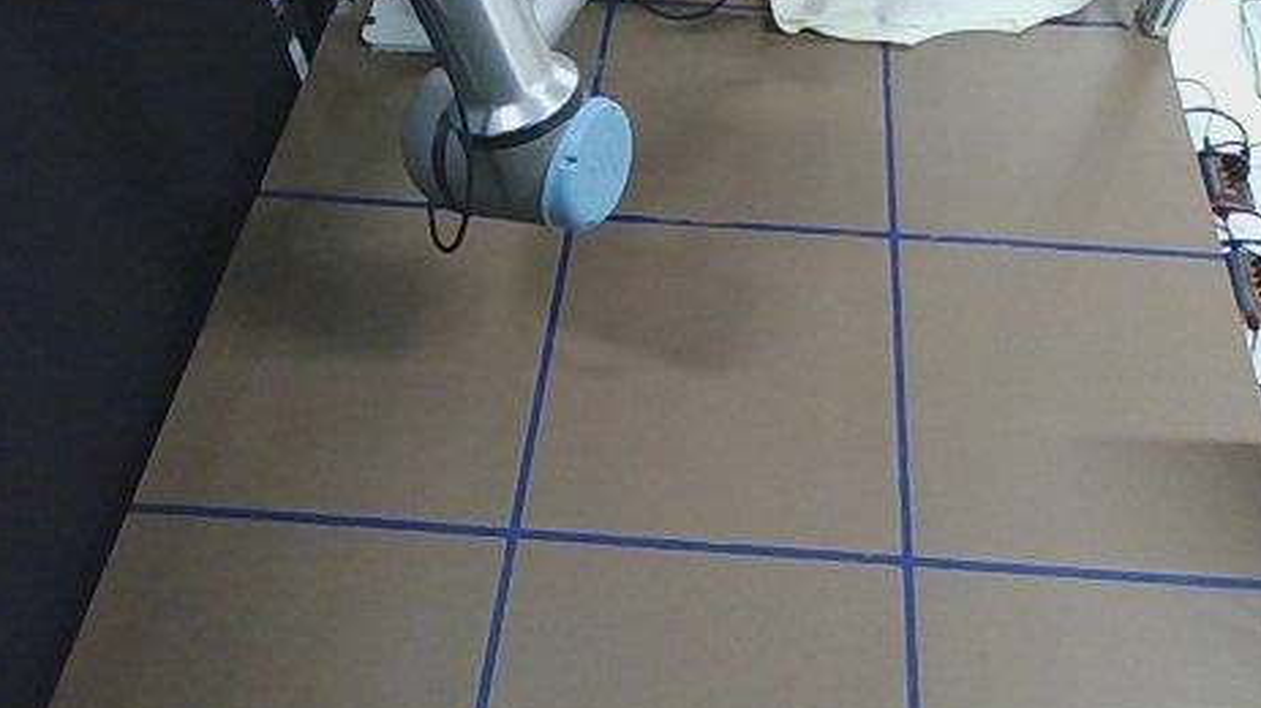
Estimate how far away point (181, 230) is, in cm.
117.2
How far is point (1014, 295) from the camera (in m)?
1.19
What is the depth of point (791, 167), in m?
1.30
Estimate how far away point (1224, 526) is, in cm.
102.5
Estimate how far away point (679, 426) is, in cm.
108.9
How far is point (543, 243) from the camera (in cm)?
122.4
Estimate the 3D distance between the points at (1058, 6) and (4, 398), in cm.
136.3
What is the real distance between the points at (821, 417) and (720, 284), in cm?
20.5
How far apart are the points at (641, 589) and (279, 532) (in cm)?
37.2
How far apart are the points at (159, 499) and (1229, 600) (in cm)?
107.7
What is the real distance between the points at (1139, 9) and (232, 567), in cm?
135.0
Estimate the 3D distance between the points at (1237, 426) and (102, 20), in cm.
124.5
